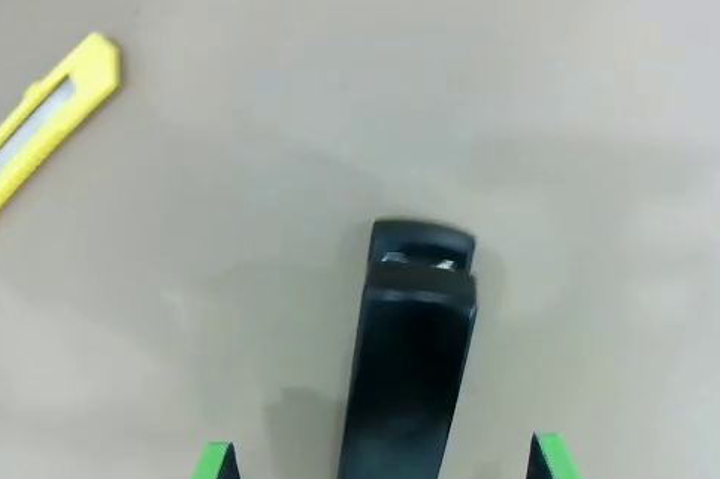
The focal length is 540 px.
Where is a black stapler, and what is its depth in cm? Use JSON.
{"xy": [405, 376], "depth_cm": 13.0}
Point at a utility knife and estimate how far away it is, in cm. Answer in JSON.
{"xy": [9, 173], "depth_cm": 16.9}
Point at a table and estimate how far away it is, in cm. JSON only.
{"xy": [644, 151], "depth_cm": 15.9}
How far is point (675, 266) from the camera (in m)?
0.168
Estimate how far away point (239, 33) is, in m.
0.159
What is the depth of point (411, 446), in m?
0.138
